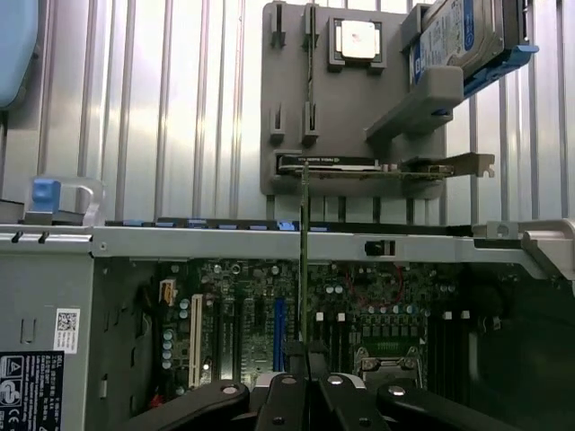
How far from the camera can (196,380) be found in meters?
0.335

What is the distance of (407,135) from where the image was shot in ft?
1.319

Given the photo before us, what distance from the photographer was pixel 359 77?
39.8 cm

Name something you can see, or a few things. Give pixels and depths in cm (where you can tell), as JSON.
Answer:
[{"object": "ram", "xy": [304, 269]}, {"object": "expansion card", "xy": [358, 166], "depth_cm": 31.6}]

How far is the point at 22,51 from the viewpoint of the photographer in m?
0.334

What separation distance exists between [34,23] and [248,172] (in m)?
0.250

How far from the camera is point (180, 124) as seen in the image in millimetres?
380

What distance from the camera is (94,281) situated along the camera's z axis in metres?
0.209

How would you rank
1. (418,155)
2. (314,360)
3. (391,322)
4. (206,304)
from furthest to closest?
(418,155) > (391,322) > (206,304) > (314,360)

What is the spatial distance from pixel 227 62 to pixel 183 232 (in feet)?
0.848

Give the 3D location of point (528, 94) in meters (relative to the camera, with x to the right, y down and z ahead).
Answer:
(0.299, -0.155, 0.433)

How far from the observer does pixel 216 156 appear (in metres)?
0.382

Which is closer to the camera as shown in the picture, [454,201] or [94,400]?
[94,400]

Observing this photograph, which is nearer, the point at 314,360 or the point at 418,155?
the point at 314,360

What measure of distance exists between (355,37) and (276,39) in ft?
0.286

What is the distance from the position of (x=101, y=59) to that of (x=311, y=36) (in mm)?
226

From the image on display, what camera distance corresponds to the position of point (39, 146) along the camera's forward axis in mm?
360

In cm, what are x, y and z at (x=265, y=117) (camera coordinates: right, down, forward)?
(-2.3, -11.1, 38.4)
